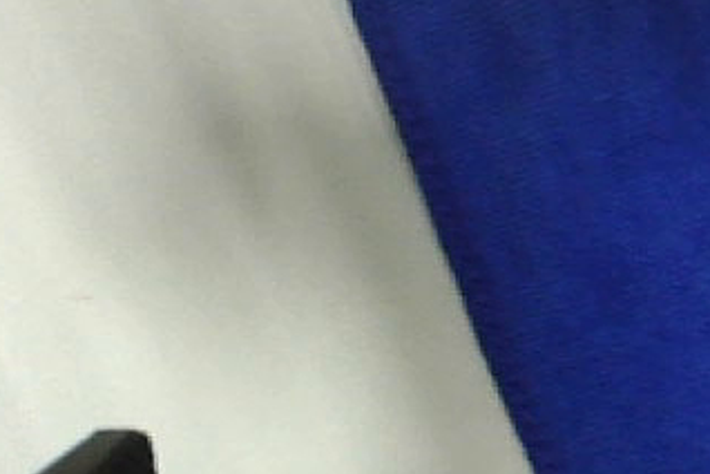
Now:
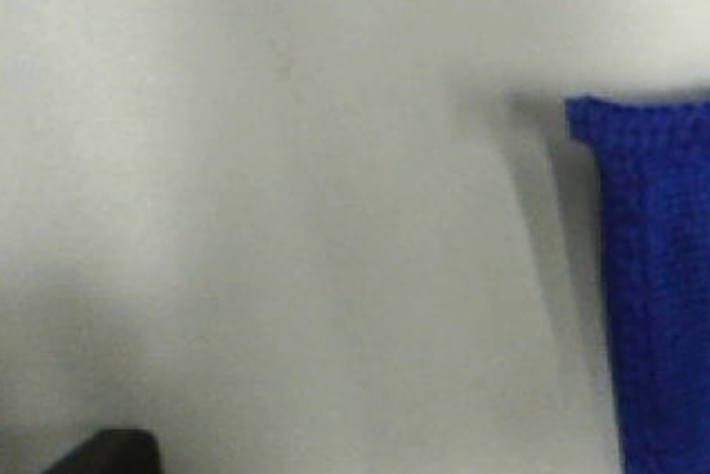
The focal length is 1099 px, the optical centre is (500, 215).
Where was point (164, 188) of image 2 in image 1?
[46, 10]
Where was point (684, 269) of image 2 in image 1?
[410, 11]
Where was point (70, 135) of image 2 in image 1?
out of view
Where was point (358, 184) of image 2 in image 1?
out of view
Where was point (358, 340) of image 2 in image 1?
[195, 96]
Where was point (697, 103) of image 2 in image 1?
out of view
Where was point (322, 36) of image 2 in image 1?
out of view
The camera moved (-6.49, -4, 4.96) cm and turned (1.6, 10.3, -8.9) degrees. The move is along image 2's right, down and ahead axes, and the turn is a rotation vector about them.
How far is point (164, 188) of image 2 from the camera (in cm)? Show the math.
Same point in image 1: (46, 10)
Lens distortion: small
Without the rotation = (46, 10) rotated by (-1.6, -10.3, 8.9) degrees = (-162, -66)
Parallax in x = -162 - 164 = -326 px
Pixels from centre = -162 - 500 = -662 px
Depth = (focal length * move right - pixels from centre * move ahead) / parallax = (1099 * (-6.49) - (-662) * 4.96) / (-326) = (-7132.51 - (-3283.52)) / (-326) = -3848.99 / (-326) = 11.8 cm
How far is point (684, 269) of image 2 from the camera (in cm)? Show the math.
Same point in image 1: (410, 11)
Lens distortion: small
Without the rotation = (410, 11) rotated by (-1.6, -10.3, 8.9) degrees = (239, 10)
Parallax in x = 239 - 684 = -445 px
Pixels from centre = 239 - 500 = -261 px
Depth = (focal length * move right - pixels from centre * move ahead) / parallax = (1099 * (-6.49) - (-261) * 4.96) / (-445) = (-7132.51 - (-1294.56)) / (-445) = -5837.95 / (-445) = 13.1 cm
